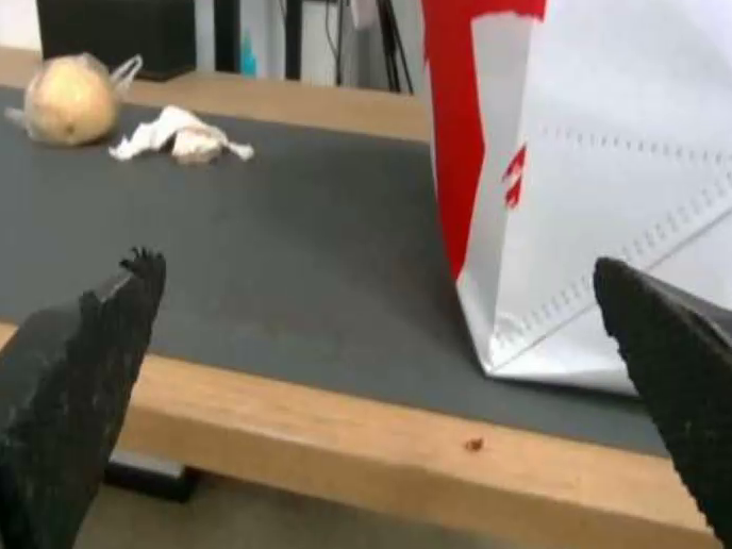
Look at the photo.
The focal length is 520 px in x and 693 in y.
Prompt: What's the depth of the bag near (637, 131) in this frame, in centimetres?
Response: The camera is 23.8 centimetres from the bag near (637, 131).

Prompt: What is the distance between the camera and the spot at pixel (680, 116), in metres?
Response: Roughly 0.234 metres.

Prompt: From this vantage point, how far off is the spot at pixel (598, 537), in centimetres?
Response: Around 23.9 centimetres.

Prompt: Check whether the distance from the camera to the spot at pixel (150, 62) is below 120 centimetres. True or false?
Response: true

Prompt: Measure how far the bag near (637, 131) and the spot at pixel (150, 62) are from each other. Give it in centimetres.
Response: It comes to 70.7 centimetres.

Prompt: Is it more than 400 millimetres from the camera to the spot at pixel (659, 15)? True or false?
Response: false

